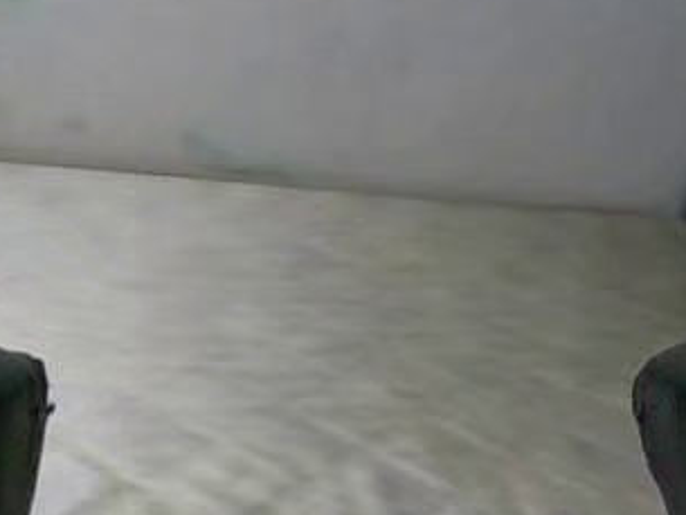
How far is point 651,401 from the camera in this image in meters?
0.105

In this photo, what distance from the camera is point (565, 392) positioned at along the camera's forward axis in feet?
3.178

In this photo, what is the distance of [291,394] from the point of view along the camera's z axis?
0.880 meters

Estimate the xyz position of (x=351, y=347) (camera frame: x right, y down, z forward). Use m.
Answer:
(0.009, 0.098, 0.985)

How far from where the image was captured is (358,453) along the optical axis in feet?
2.648

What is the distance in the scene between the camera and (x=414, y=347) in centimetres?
100.8

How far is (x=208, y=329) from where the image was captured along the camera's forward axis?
3.192ft

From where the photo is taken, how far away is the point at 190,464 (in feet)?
2.480

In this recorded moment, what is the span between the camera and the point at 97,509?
2.257 ft

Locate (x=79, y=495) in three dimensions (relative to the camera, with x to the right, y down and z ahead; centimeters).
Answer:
(-20.8, 18.8, 69.9)

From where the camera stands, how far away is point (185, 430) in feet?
2.620

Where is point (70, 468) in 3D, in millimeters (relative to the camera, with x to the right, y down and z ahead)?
(-223, 173, 726)
